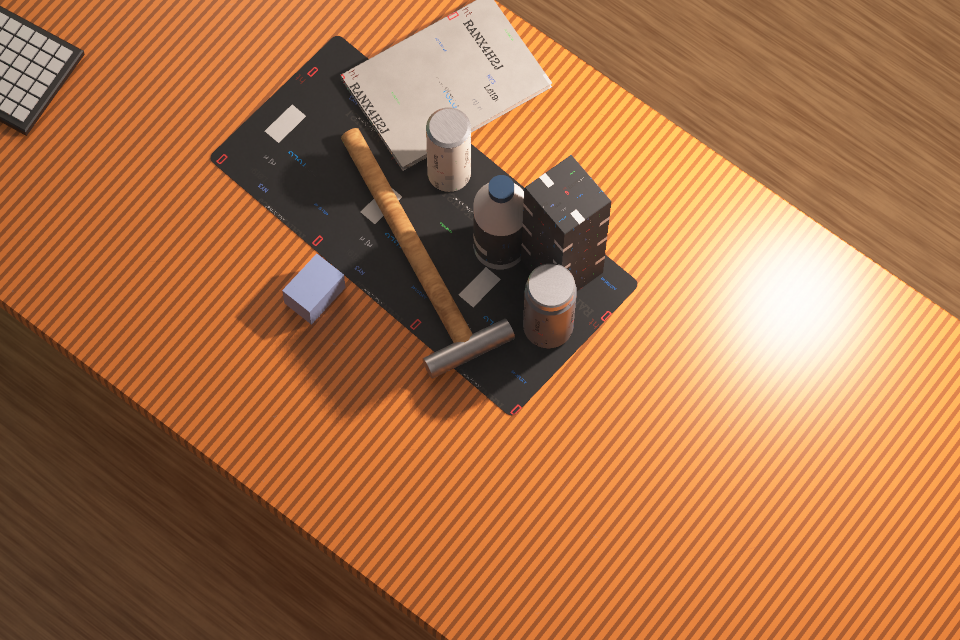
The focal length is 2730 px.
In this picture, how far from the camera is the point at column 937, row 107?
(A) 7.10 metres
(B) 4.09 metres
(B)
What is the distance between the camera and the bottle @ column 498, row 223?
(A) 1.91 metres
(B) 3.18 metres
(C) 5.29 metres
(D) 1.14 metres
(B)
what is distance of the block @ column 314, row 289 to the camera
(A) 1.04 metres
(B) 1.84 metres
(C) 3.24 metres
(C)
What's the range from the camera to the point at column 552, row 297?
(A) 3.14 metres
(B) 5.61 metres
(A)
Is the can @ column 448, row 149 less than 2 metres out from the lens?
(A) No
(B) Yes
(A)
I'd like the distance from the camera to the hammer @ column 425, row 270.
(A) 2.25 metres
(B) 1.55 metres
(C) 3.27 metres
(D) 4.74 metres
(C)
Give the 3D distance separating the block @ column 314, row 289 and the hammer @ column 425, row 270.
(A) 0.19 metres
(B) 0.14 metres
(B)
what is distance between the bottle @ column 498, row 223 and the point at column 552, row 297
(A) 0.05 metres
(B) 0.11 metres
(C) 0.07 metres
(B)
